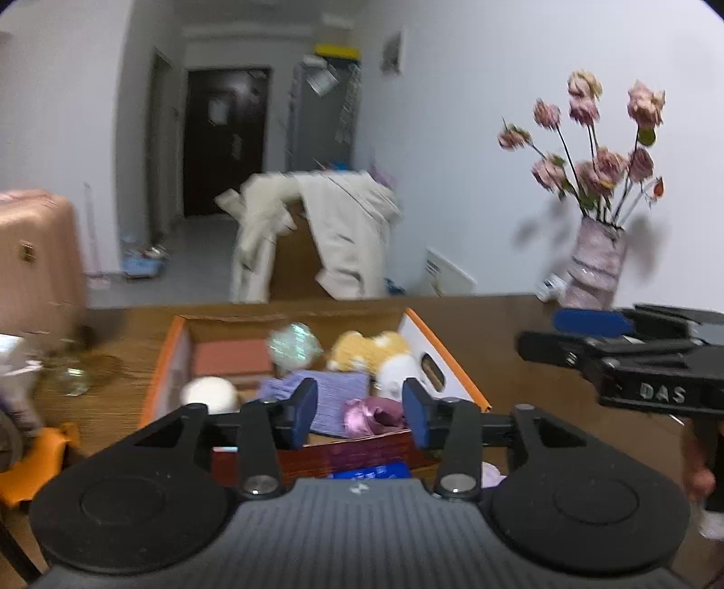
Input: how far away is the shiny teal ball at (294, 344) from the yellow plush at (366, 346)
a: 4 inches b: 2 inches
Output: a
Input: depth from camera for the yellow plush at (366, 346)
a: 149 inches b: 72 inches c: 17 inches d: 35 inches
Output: c
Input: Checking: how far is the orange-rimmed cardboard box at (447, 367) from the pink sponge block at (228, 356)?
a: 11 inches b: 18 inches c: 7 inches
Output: a
